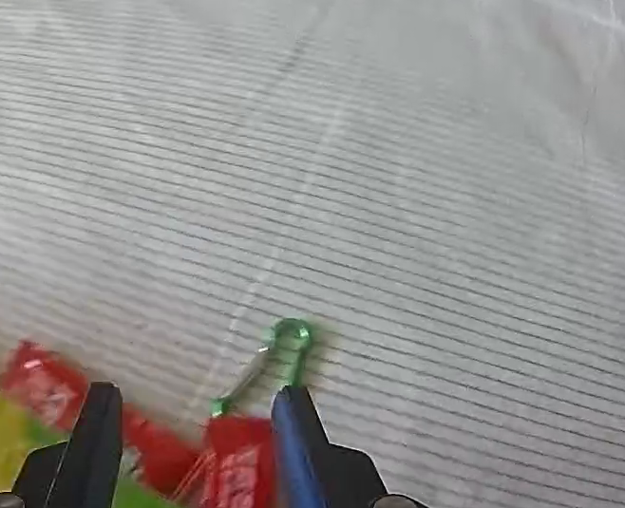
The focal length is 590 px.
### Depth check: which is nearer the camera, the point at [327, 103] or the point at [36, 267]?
The point at [36, 267] is nearer.

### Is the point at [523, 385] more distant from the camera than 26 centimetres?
No

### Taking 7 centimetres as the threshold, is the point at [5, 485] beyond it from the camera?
Yes

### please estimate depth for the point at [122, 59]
It's 25.3 centimetres away.

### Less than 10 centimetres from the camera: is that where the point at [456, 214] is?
No

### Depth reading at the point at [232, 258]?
20.8 centimetres or so.

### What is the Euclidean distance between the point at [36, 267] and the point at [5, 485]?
Approximately 8.4 centimetres.

